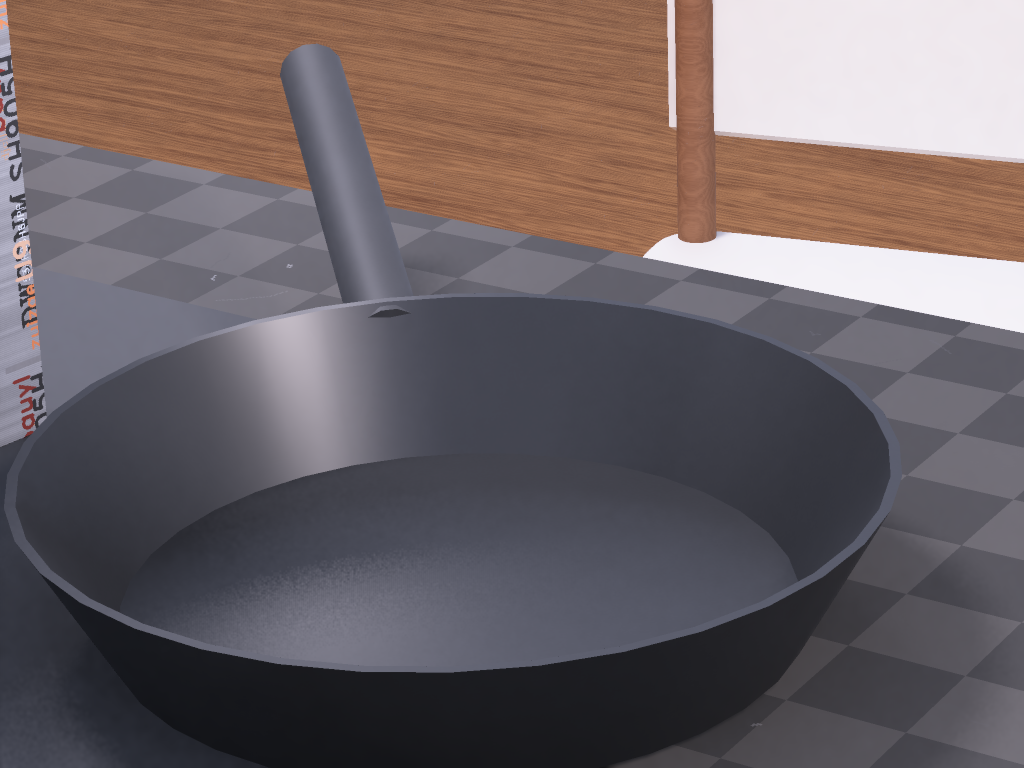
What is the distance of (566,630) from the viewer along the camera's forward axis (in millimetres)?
872

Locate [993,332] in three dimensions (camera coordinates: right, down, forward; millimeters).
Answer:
(157, -17, 1064)

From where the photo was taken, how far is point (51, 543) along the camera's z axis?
0.869 meters

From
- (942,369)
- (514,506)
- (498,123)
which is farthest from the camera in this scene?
(498,123)

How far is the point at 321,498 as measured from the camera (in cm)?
95.3

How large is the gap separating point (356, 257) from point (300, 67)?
0.411ft

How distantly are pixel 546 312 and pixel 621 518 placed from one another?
3.10 inches

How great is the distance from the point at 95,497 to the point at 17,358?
10.2 centimetres

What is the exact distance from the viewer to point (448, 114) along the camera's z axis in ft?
13.423

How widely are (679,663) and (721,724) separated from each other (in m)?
0.050

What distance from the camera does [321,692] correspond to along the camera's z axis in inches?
30.70

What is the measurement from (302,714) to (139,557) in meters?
0.142

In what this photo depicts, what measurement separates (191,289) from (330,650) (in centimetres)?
28.3

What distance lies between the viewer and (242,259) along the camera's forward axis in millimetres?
1147

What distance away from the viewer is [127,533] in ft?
3.008

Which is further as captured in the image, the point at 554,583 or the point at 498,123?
the point at 498,123

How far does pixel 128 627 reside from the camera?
2.609 feet

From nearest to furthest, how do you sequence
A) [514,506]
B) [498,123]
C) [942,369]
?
[514,506] < [942,369] < [498,123]

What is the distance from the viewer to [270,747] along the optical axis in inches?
31.87

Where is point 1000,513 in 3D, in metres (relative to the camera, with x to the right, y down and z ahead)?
(0.141, 0.037, 0.940)

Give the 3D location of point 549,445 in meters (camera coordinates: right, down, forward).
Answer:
(0.011, 0.018, 0.975)

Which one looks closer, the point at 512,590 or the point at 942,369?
the point at 512,590
